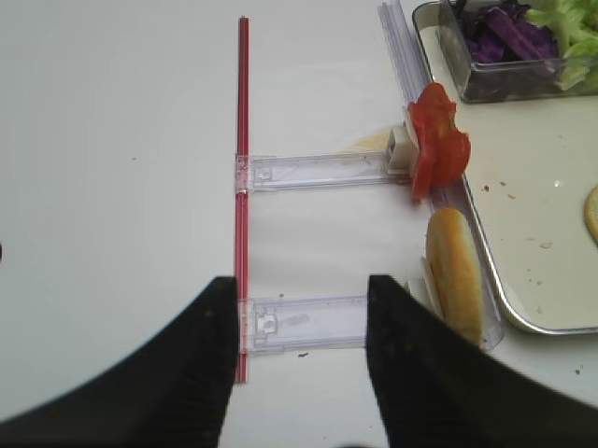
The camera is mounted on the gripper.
(1) what sideways move puts the gripper in line with the tray stand tomato slices at (x=438, y=140)? Measure in centimeters. Roughly is fine. Positive means right.
Solution: +11
(2) How much approach distance remains between the fingertips and the tray stand tomato slices at (x=438, y=140)? Measure in centimeters. Roughly is fine.
Solution: 26
